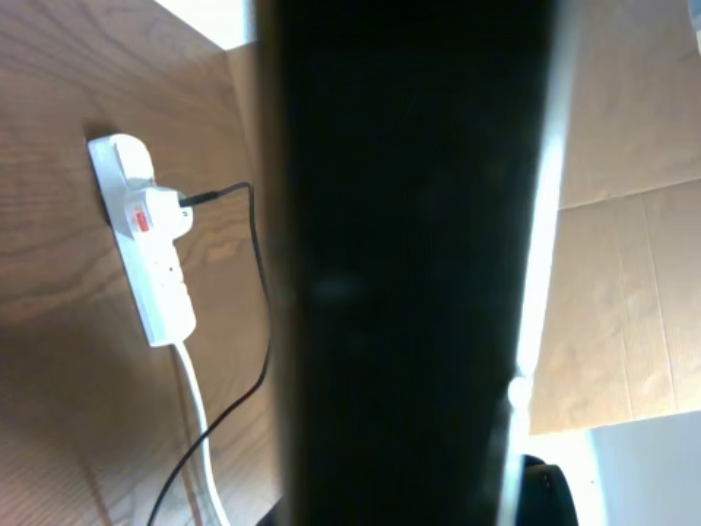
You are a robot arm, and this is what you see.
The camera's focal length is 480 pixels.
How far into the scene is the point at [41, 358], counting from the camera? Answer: 0.354m
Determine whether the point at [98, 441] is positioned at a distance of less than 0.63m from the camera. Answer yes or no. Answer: Yes
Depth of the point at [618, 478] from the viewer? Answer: 3.298m
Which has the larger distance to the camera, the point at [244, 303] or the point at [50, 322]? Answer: The point at [244, 303]
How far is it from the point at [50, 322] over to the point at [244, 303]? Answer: 0.345m
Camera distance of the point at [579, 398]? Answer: 0.825m
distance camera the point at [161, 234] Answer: 0.454m
